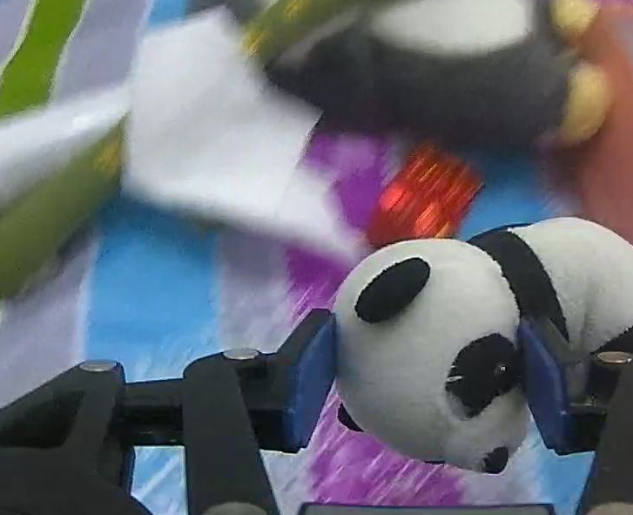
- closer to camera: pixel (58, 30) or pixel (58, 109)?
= pixel (58, 109)
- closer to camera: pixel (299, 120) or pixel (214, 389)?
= pixel (214, 389)
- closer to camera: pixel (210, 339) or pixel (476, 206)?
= pixel (210, 339)
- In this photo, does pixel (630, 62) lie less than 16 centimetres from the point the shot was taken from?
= Nope
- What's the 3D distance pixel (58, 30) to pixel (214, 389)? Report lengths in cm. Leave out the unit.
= 49.4
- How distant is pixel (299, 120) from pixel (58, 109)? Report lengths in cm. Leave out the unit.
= 15.8
